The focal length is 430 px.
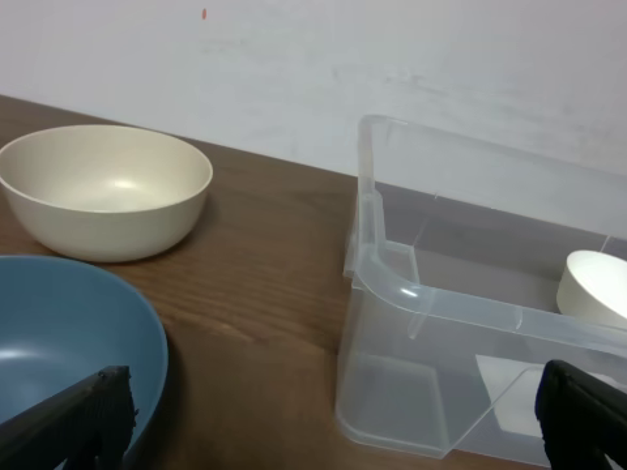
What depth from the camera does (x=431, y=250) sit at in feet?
1.492

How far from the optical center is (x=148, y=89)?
0.565 metres

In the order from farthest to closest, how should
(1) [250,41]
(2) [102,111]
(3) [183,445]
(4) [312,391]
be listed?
(2) [102,111], (1) [250,41], (4) [312,391], (3) [183,445]

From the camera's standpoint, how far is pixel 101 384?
0.084m

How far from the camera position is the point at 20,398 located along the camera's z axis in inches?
9.58

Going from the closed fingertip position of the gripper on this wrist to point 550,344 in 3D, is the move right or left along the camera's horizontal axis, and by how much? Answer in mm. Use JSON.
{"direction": "right", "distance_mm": 102}

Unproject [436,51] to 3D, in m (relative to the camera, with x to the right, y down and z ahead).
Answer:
(0.148, -0.220, 0.502)

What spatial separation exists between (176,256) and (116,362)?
0.128 m

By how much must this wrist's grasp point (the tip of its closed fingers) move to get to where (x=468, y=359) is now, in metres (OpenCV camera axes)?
(0.072, 0.026, 0.105)

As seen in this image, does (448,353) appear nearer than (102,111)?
Yes

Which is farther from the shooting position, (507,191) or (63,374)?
(507,191)

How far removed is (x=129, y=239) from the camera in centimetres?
33.3

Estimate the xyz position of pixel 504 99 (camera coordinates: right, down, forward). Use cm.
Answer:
(24.0, -17.0, 52.3)

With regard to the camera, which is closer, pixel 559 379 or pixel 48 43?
pixel 559 379

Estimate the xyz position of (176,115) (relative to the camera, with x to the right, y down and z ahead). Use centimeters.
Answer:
(-18.5, -16.2, 58.1)

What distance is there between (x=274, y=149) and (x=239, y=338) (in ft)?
1.112

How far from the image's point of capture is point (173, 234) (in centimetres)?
35.9

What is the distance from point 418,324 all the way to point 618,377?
9.5cm

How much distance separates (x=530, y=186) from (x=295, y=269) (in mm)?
247

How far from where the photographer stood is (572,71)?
19.53 inches

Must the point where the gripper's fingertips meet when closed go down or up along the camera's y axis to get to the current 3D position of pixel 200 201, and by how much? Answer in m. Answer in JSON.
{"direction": "up", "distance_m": 0.062}

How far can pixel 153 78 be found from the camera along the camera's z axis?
55.7cm

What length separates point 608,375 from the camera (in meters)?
0.188

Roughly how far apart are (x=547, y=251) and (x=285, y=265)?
0.281 meters

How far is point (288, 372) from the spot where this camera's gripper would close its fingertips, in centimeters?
21.0

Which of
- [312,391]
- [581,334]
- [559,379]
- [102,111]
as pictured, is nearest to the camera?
[559,379]

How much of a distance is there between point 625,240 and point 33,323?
0.529 metres
